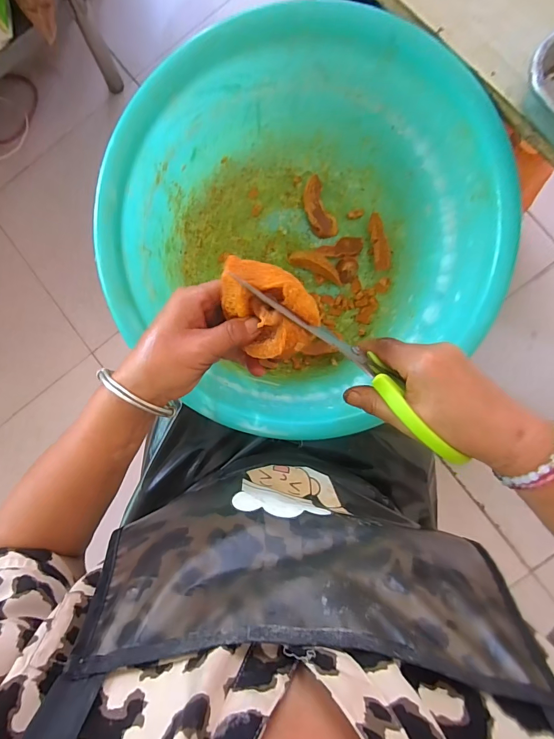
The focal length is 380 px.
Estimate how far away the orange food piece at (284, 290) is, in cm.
28.8
